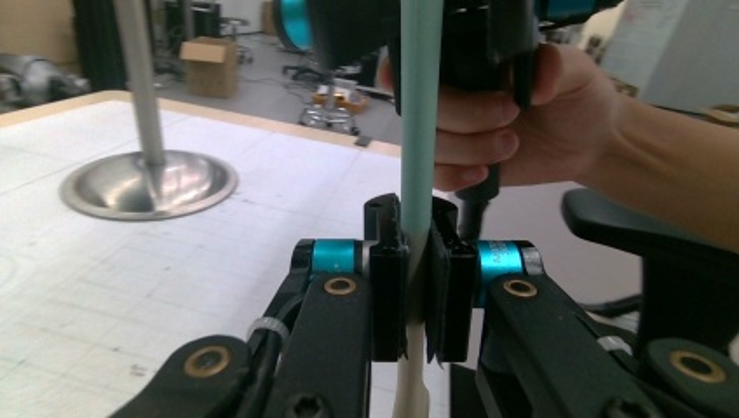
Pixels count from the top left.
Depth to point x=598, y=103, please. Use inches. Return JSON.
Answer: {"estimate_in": 7.2}
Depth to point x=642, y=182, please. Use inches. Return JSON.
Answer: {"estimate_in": 8.8}
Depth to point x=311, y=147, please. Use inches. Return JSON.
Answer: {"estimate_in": 19.7}
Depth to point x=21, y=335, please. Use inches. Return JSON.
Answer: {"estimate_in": 8.0}
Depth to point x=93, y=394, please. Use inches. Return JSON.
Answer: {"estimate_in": 7.1}
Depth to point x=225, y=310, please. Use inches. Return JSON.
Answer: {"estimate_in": 9.4}
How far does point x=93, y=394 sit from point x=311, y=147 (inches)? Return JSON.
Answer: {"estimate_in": 14.4}
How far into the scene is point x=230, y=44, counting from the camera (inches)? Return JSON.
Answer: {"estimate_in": 108.7}
